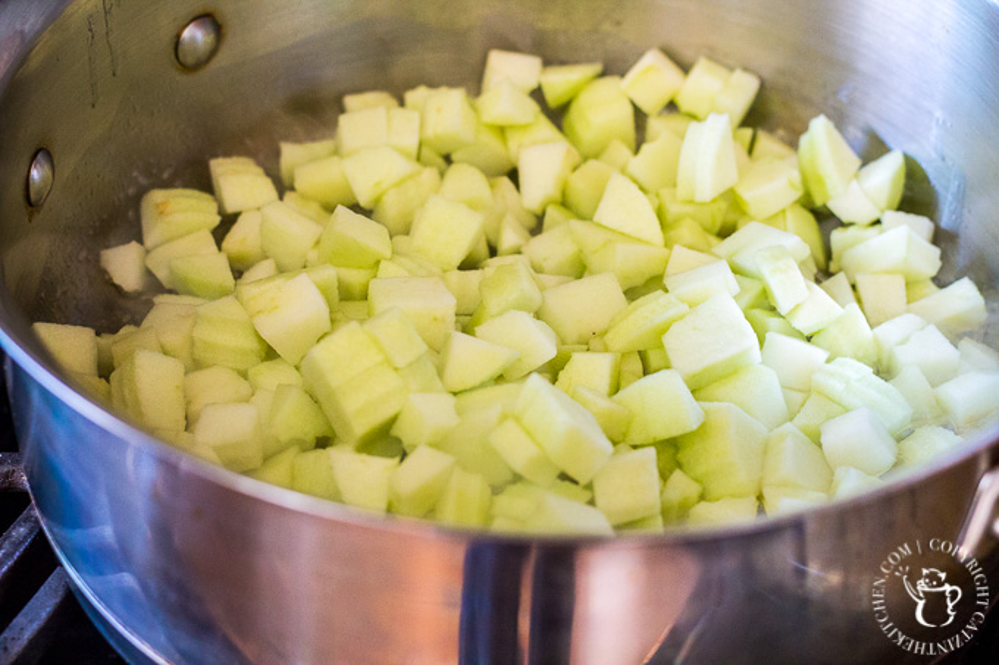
Input: distance from camera to the metal rivet on pot located at (40, 176)? A rough figure will do.
Output: 34 cm
Input: How far is the metal rivet on pot located at (40, 176) to the green apple chunk located at (561, 429)? A rough figure will do.
Output: 14 cm
